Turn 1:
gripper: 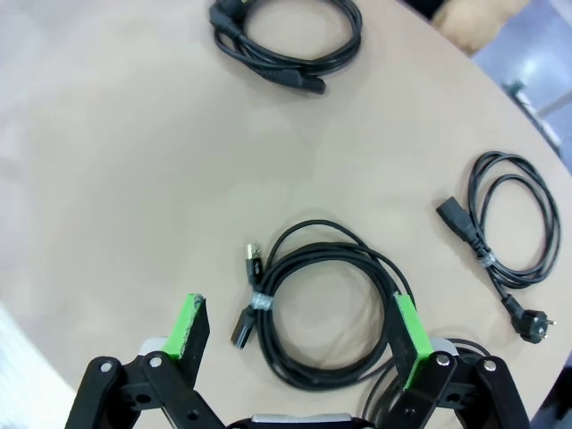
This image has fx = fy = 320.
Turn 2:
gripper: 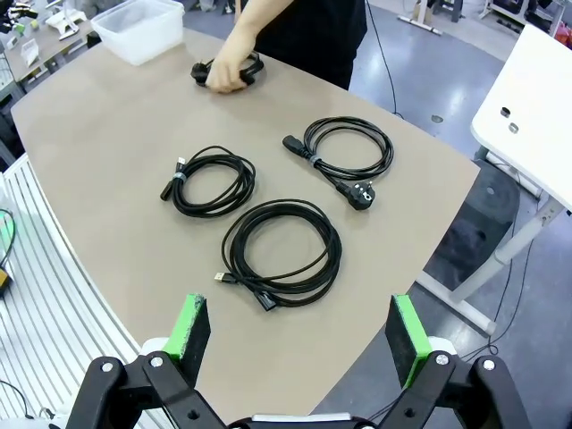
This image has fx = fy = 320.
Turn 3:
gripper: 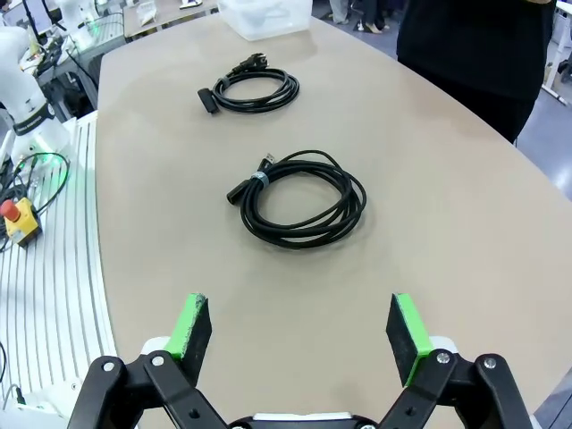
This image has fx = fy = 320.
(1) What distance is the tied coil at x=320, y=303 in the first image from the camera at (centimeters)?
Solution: Maybe 27.9 cm.
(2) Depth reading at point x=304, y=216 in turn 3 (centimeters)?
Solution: Roughly 36.2 cm.
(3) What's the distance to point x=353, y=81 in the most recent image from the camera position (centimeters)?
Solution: Point x=353, y=81 in the most recent image sits about 53.3 cm away.
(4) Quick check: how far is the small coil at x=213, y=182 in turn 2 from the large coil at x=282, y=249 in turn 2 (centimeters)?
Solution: About 16.8 cm.
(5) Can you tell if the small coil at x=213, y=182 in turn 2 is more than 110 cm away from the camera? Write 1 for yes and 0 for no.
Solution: 0
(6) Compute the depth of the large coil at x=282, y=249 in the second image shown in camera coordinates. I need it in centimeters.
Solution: Maybe 45.4 cm.
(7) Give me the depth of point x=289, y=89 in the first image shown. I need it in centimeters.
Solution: Roughly 30.1 cm.
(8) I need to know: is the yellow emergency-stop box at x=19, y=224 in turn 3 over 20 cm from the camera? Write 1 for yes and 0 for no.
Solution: 1
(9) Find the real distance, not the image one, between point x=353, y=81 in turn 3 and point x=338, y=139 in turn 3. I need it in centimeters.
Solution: About 17.4 cm, straight-line.
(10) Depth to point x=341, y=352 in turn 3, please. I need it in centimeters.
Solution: Its depth is about 27.0 cm.
